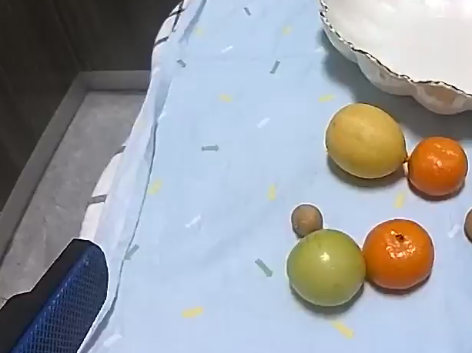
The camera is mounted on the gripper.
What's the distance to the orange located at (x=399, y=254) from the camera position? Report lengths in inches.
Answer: Roughly 11.0 in.
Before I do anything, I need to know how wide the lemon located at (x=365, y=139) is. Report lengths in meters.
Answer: About 0.061 m.
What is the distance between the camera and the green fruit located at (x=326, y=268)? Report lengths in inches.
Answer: Around 10.5 in.
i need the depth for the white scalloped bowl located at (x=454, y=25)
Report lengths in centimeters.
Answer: Around 49.5 cm.
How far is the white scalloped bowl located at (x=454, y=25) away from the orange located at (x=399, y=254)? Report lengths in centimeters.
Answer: It's about 30.2 cm.
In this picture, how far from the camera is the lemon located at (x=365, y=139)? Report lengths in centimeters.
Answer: Its depth is about 33.5 cm.
